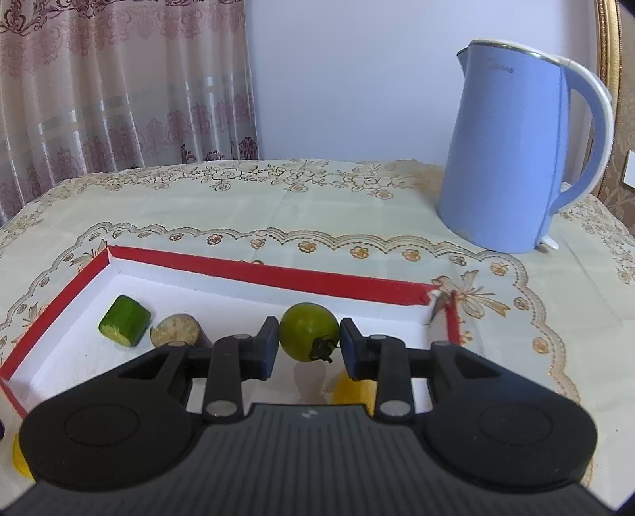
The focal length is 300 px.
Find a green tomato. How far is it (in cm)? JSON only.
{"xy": [309, 330], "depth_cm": 13.3}
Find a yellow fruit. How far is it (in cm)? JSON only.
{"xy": [349, 391], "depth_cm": 13.1}
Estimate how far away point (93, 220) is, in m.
0.380
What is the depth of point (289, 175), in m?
0.459
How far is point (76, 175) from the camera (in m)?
0.688
